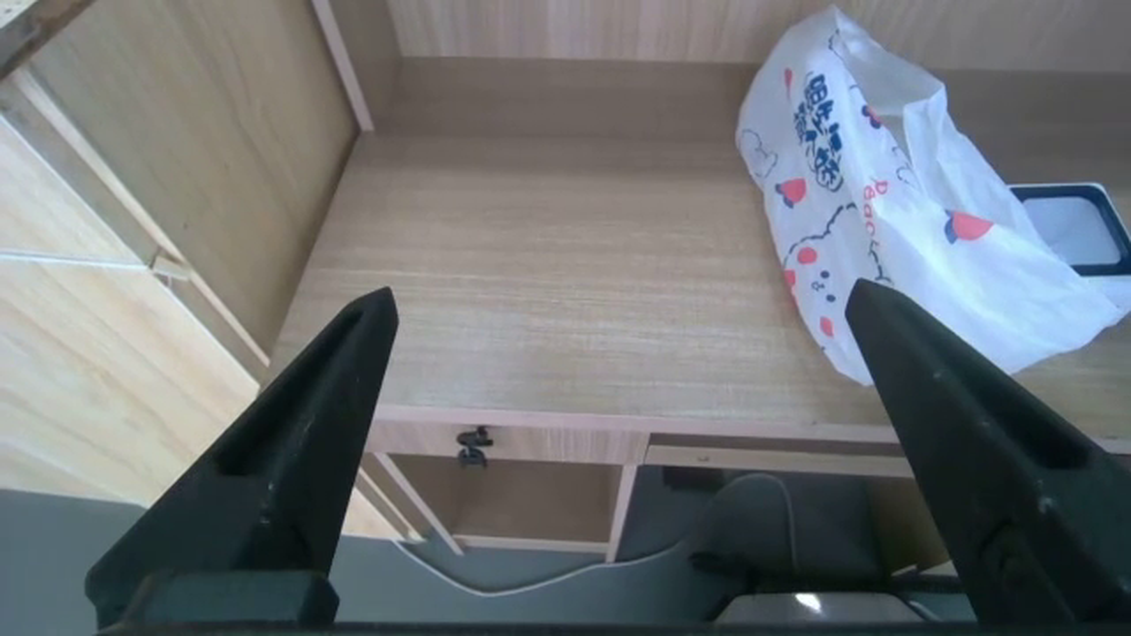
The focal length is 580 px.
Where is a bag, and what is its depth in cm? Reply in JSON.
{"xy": [893, 211], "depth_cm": 35.1}
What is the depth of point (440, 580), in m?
0.915
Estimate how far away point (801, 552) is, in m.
0.937
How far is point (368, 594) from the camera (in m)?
0.905
